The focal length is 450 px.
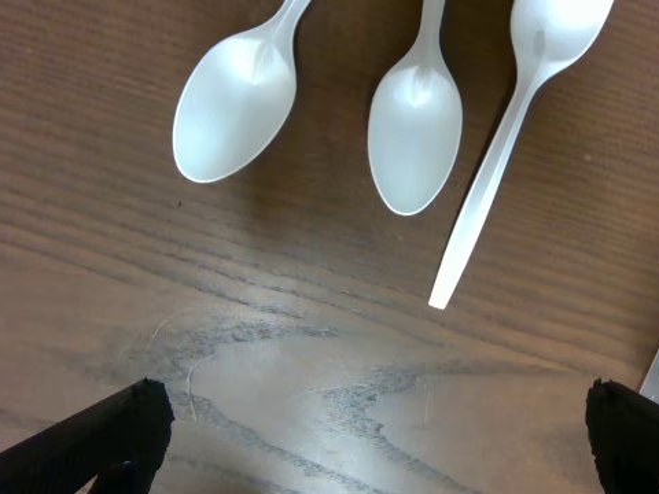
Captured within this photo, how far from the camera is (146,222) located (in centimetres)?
19.0

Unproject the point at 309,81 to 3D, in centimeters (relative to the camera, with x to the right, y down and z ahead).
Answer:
(-0.8, -6.6, 18.0)

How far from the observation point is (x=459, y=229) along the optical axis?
19.1cm

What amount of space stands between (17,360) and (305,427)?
0.413ft

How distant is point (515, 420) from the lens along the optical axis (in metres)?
0.207

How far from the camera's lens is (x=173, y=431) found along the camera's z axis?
20.7 cm

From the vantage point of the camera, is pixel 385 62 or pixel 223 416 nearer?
pixel 385 62

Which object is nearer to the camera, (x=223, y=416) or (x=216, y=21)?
(x=216, y=21)

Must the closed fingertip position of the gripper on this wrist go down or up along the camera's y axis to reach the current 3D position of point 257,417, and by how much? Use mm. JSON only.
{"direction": "down", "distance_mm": 44}

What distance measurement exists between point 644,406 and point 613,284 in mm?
145

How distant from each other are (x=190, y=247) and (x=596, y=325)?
0.188m

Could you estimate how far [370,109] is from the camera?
0.598 ft

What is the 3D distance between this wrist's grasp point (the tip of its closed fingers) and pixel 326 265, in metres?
0.103

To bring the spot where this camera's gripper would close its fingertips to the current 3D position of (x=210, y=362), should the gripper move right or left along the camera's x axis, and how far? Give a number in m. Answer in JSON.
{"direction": "left", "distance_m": 0.060}

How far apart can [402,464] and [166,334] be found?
12.5cm

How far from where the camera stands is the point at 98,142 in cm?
18.5

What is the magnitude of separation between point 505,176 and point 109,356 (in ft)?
0.617

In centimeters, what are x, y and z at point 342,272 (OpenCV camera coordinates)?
(0.6, 1.1, 19.4)

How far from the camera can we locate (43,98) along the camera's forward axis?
18.2 centimetres

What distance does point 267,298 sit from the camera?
196 millimetres

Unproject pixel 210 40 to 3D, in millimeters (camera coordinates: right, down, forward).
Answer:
(-46, -80, 178)

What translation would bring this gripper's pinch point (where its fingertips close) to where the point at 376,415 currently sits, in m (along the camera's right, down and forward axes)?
(0.014, 0.045, 0.112)

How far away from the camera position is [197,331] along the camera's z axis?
0.199m

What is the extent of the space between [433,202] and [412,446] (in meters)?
0.117

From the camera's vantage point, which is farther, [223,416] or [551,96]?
[223,416]
